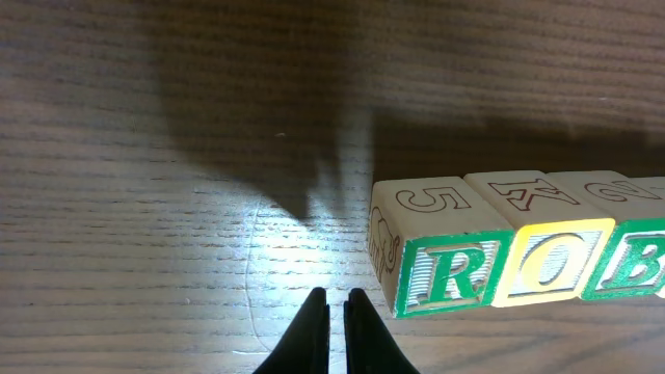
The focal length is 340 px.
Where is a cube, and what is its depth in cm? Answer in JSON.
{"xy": [627, 275], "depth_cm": 9.8}
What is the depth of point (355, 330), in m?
0.07
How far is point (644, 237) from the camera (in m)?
0.09
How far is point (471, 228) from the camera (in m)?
0.08
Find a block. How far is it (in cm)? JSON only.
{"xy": [562, 226], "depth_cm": 8.5}
